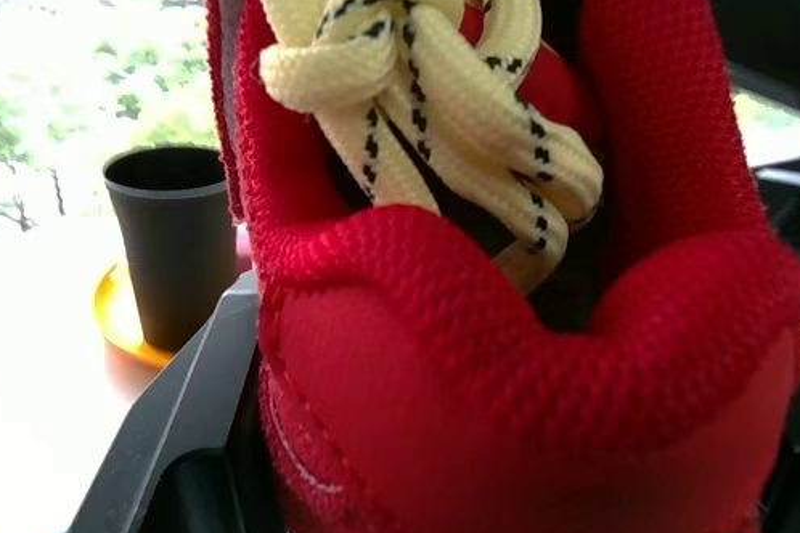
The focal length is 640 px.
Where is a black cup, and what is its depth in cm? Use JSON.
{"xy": [171, 235], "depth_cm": 36.3}
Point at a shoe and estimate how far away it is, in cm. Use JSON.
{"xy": [508, 337], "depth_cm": 5.3}
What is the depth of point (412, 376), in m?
0.053
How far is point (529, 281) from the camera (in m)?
0.068
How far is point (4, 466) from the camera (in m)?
0.328
